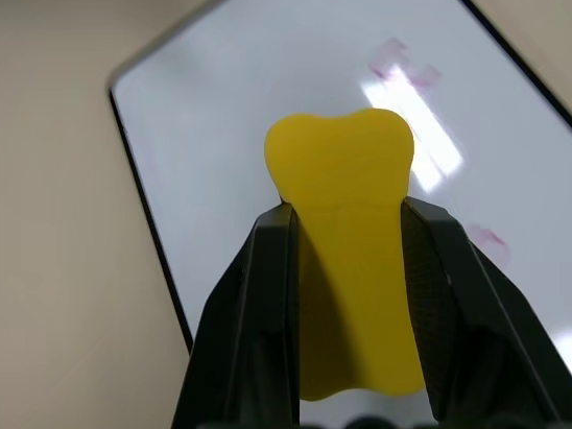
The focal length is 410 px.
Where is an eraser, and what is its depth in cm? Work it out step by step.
Position in the image: (344, 240)
Endpoints: (337, 115), (353, 387)
Apparent size = √((353 - 337)² + (387 - 115)²) = 272 px
Actual size ≈ 6.5 cm
Depth = focal length × actual size / apparent size = 410 × 6.5 / 272 = 9.8 cm
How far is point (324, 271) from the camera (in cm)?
9.6
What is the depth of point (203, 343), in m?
0.061
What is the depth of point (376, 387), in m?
0.090
